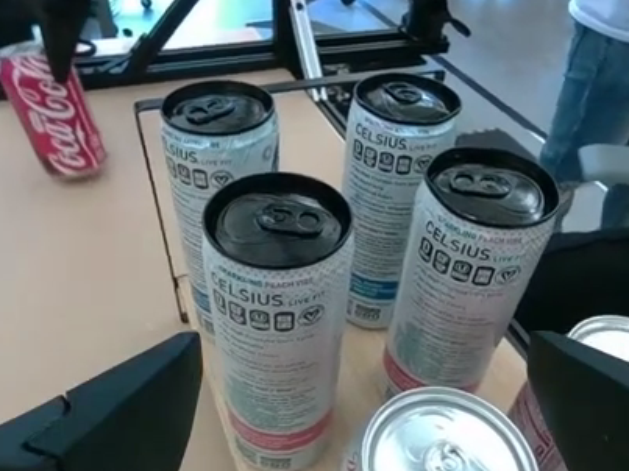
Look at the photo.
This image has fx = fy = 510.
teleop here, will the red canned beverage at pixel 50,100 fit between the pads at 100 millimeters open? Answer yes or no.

Yes.

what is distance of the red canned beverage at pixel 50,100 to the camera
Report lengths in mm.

About 485 millimeters.

